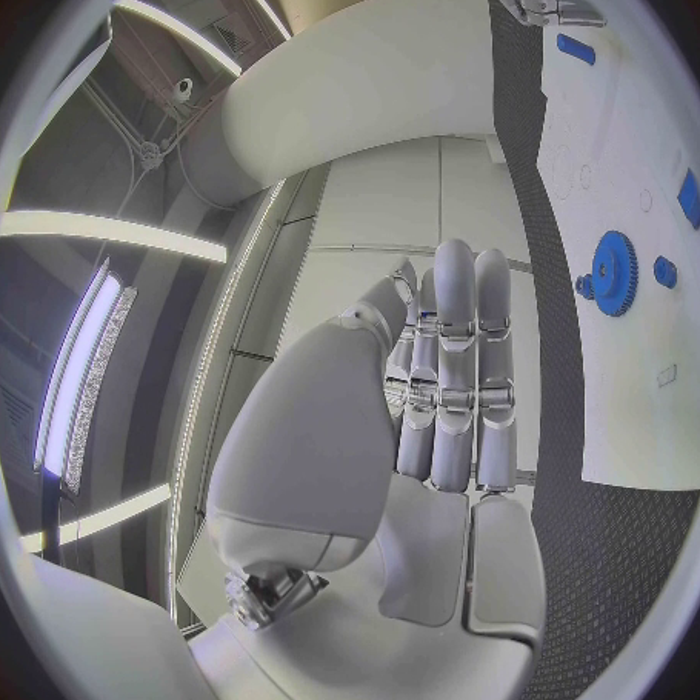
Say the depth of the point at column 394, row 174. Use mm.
Depth: 1194 mm.

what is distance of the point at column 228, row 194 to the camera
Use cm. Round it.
138 cm or so.

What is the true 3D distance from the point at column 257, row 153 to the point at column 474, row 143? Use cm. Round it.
approx 147 cm

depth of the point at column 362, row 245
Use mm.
The point at column 362, row 245 sits about 1163 mm away.

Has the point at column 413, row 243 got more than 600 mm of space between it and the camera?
Yes

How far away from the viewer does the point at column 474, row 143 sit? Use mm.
Looks like 1019 mm.

